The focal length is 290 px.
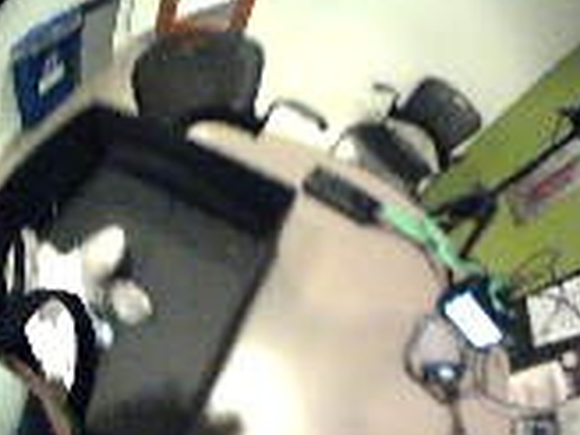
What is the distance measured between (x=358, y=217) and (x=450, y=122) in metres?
1.31

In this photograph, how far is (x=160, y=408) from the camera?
0.863 feet

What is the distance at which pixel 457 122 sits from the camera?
142.1 centimetres

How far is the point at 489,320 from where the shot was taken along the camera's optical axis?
14.88 inches

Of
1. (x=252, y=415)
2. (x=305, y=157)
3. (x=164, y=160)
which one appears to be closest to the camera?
(x=252, y=415)

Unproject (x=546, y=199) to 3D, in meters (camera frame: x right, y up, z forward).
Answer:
(1.337, 0.189, 1.143)

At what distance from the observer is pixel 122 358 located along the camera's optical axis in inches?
11.30

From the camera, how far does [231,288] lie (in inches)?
14.99

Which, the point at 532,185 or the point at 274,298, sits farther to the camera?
the point at 532,185

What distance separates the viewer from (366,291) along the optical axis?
1.548 feet

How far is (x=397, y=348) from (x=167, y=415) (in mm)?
362

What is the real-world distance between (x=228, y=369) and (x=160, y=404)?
0.10m

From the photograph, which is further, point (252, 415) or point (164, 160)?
point (164, 160)

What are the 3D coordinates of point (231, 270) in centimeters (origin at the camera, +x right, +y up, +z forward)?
(-8.2, -7.1, 39.7)

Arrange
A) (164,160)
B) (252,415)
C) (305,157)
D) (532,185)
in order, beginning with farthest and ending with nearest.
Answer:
(532,185)
(305,157)
(164,160)
(252,415)

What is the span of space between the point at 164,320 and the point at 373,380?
0.31 m

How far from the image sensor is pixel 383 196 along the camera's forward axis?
0.65 m

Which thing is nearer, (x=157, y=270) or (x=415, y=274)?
(x=157, y=270)

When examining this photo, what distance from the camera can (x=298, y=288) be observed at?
17.31 inches

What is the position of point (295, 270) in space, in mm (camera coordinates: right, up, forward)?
(8, -84, 458)

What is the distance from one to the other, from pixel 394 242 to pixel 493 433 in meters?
0.45

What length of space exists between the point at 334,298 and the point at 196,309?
215 millimetres

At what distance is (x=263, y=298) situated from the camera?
0.41m
